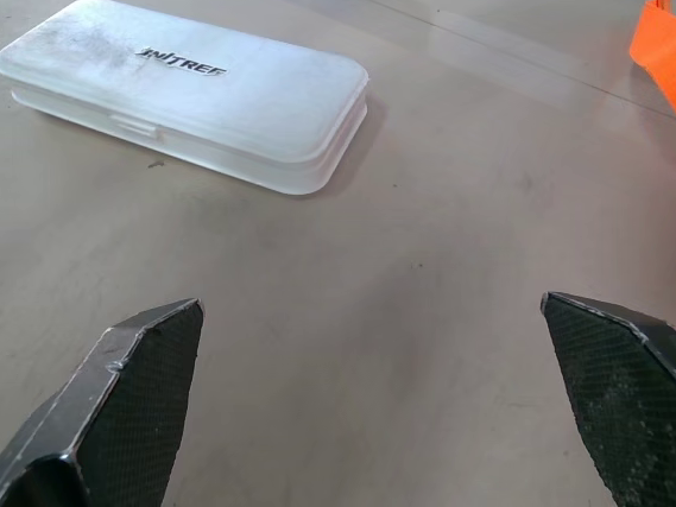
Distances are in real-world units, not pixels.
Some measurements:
| spatial distance the spot at pixel 248,44 to the spot at pixel 323,221 | 9.6 cm |
| the white box at 188,90 depth from viewpoint | 19.4 cm |
